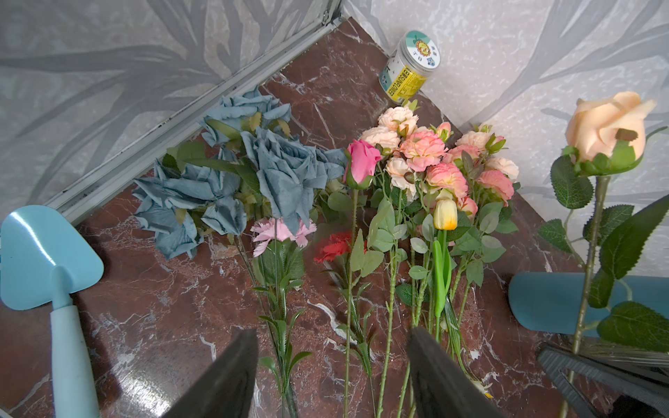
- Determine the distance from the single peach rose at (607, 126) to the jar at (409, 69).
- about 307 mm
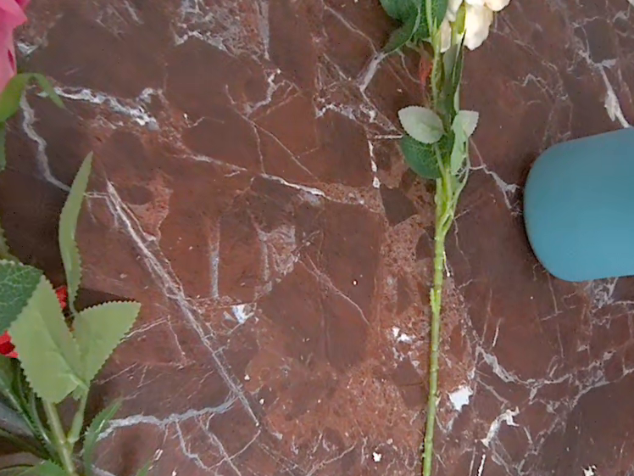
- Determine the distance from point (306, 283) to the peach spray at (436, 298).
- about 95 mm
